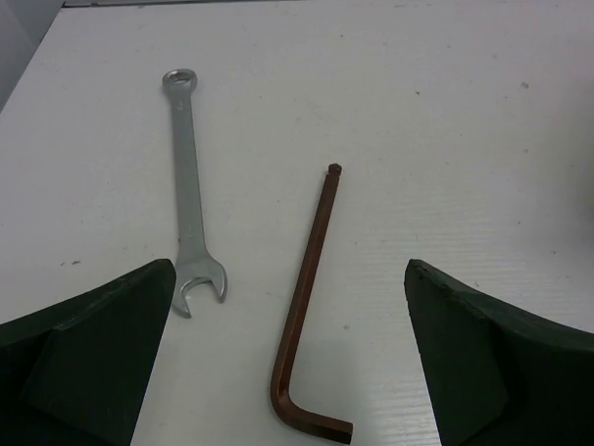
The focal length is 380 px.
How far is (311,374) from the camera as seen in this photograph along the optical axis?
210 millimetres

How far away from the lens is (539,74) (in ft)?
1.152

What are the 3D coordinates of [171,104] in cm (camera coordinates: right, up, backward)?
(-11.3, 10.6, -34.4)

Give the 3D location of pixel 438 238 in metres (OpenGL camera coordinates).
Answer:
(0.095, -0.011, -0.256)

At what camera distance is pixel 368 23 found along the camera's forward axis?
1.363 feet

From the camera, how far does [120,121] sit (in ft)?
1.107

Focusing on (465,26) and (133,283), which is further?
(465,26)

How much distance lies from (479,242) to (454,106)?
0.464ft

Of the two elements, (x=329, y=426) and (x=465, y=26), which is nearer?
(x=329, y=426)

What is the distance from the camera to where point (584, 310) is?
22.2 centimetres

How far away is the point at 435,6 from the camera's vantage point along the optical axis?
430mm

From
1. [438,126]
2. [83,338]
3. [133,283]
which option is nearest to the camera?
[83,338]

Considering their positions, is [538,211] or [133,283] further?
[538,211]

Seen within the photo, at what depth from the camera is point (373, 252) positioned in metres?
0.252

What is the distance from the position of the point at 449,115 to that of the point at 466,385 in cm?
28.3

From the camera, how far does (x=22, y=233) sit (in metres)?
0.272

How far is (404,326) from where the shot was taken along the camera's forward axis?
222 mm

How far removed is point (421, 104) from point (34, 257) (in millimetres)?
325

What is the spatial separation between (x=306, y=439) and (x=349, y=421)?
24 millimetres

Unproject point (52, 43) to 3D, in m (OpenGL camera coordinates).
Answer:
(-0.263, 0.193, -0.412)

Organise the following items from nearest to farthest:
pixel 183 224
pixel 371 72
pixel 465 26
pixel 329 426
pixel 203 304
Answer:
pixel 329 426 → pixel 203 304 → pixel 183 224 → pixel 371 72 → pixel 465 26

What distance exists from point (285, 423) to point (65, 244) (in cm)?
19.1

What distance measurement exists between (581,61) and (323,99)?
0.252 metres
